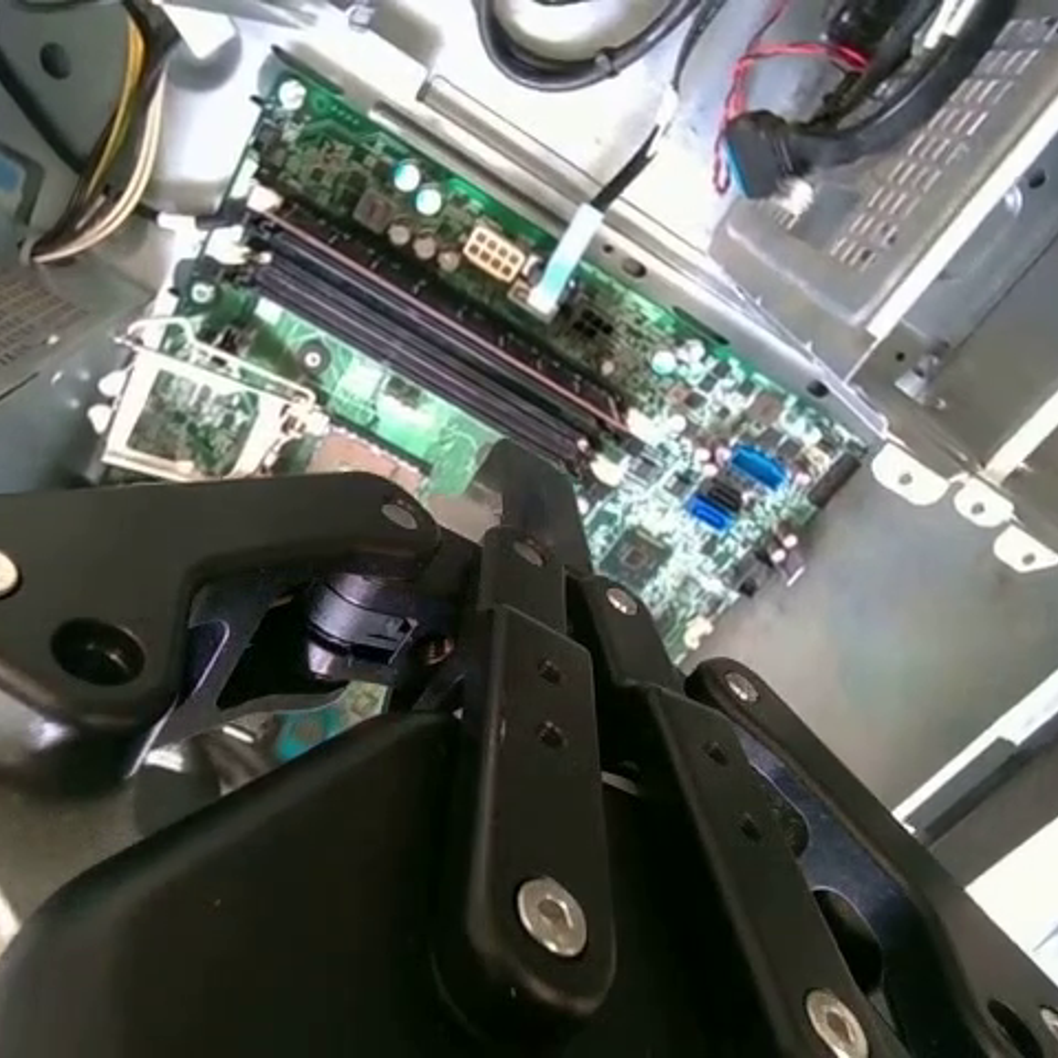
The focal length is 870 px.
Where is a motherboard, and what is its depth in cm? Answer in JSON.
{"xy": [364, 336], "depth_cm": 30.5}
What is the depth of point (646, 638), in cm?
12.1
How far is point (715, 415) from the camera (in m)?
0.324
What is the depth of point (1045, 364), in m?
0.276
